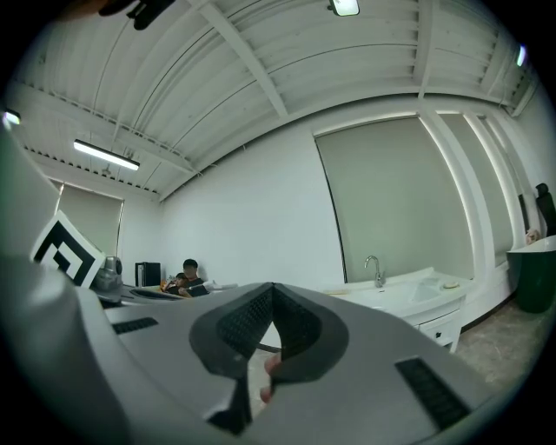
1. Depth reading at point (195, 246)? Report lengths in feet.
6.3
2. So how far away from us is point (317, 136) in this picture? Report lengths in feet.
4.8
3. Which one's nearer, point (188, 208) or point (274, 189)?
point (274, 189)
4. Point (221, 122) — depth? Report lengths in feet.
4.7
5. Please compute the straight-line distance between point (309, 196) and point (221, 122). Report lengths in feet.
5.0
6. Please tell me the depth of point (309, 196) as seen from the camera. Report lengths in feet.
4.1
